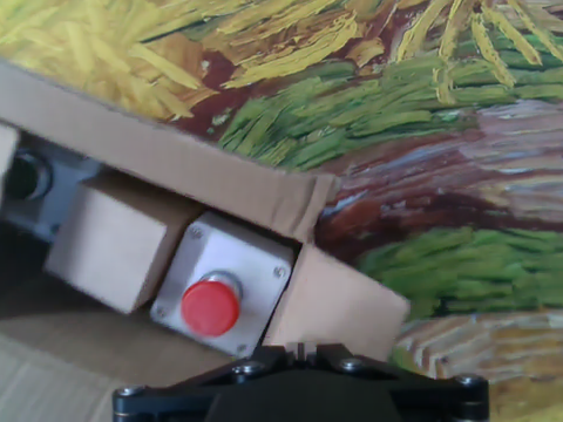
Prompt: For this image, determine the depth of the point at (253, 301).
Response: 33.9 centimetres

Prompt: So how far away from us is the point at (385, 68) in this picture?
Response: 38.4 centimetres

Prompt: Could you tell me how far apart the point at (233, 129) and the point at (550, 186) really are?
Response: 24.0 centimetres

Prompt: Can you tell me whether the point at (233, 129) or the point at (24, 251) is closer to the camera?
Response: the point at (24, 251)

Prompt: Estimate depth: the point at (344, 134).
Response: 39.3 centimetres

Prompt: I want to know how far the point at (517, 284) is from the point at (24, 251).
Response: 34.7 centimetres

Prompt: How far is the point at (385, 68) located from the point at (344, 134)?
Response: 5.6 centimetres

